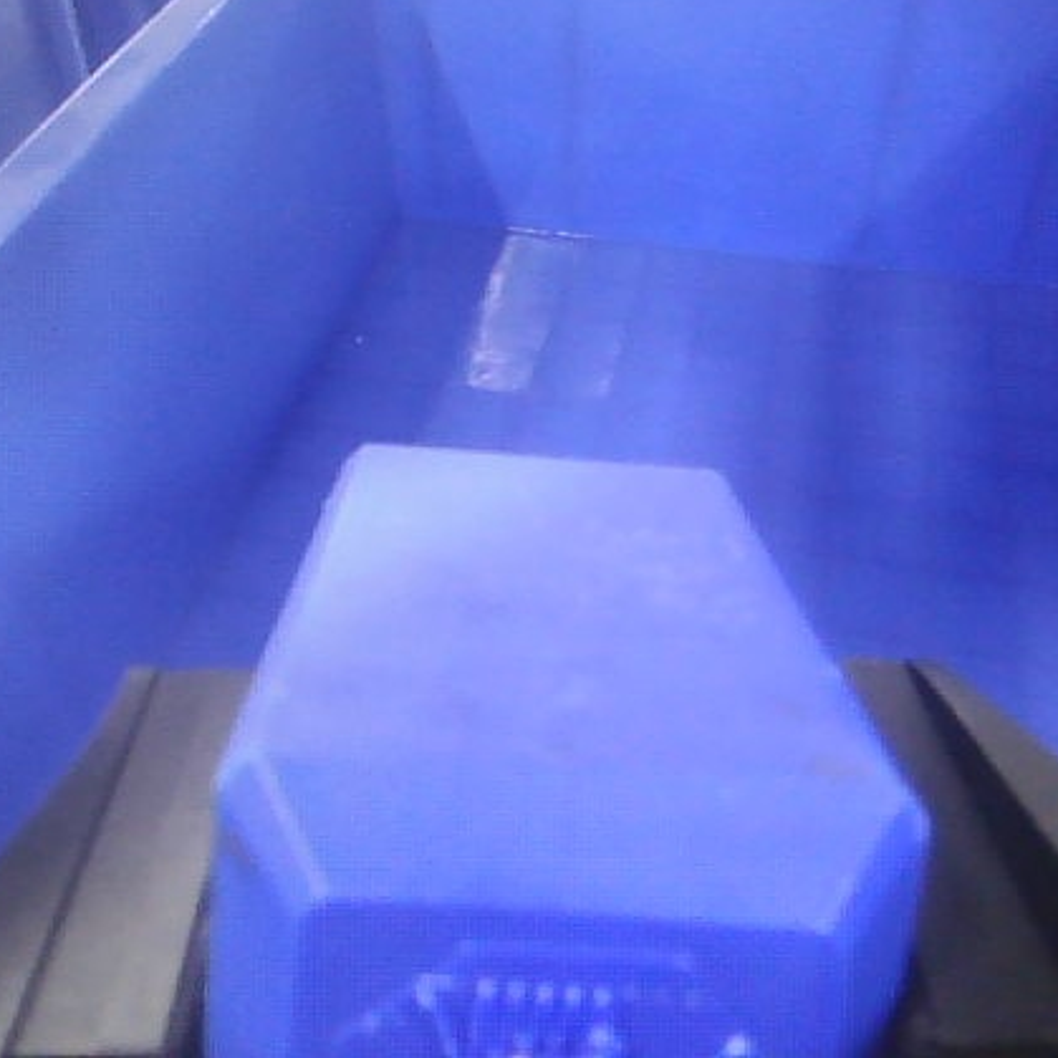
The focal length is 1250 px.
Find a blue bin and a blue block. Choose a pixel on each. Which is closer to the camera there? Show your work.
Blue bin: at (900, 205), depth: about 55.0 cm
Blue block: at (559, 781), depth: about 7.0 cm
Depths: 7.0 < 55.0
Closer: blue block
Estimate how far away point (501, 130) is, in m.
0.571
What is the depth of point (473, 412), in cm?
50.4
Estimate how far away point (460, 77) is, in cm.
56.1
